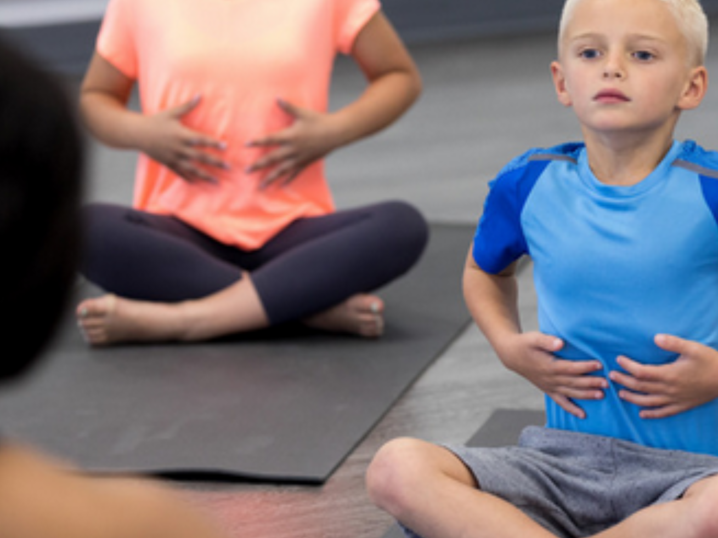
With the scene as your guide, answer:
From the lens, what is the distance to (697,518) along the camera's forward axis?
315 cm

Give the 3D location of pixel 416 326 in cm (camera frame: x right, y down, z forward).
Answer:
(9, 9, 522)

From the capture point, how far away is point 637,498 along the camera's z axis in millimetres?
3323

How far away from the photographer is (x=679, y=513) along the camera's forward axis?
3173 mm

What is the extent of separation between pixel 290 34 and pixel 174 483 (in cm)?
124

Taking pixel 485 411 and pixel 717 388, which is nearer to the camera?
pixel 717 388

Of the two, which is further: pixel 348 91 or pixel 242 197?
pixel 348 91

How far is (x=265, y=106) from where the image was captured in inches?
203

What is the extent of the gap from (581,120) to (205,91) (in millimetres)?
1834

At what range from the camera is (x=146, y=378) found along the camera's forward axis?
15.9 ft

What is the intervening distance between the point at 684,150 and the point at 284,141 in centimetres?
170

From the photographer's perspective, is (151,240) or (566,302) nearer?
(566,302)

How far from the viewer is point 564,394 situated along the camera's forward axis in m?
3.42

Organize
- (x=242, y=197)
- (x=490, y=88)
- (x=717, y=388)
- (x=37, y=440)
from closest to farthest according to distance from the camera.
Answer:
(x=717, y=388) < (x=37, y=440) < (x=242, y=197) < (x=490, y=88)

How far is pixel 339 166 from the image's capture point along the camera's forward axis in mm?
7366

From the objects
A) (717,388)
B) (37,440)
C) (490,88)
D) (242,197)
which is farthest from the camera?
(490,88)

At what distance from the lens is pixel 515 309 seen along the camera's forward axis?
3614 millimetres

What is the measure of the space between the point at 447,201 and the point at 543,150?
3118mm

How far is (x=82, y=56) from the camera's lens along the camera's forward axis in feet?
30.7

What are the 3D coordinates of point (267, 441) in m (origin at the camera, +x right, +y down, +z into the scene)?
(-0.12, 0.23, 4.31)

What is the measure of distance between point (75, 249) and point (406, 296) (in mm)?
4053

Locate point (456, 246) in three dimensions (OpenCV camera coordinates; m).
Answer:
(0.18, -0.04, 6.04)

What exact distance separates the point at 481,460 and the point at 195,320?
1.74 meters
